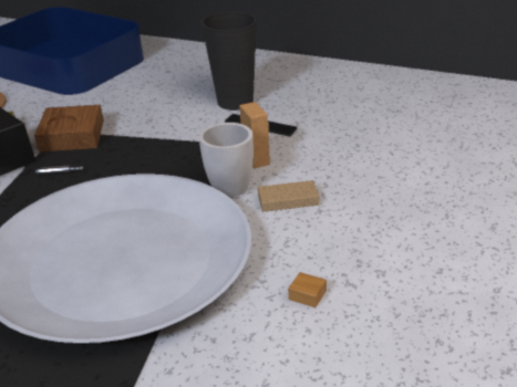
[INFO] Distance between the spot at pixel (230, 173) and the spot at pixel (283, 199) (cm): 5.8
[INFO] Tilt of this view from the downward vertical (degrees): 57
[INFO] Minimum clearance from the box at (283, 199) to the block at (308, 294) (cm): 11.2
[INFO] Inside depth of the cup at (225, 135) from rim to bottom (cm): 5.3
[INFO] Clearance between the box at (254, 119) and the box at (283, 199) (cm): 5.3
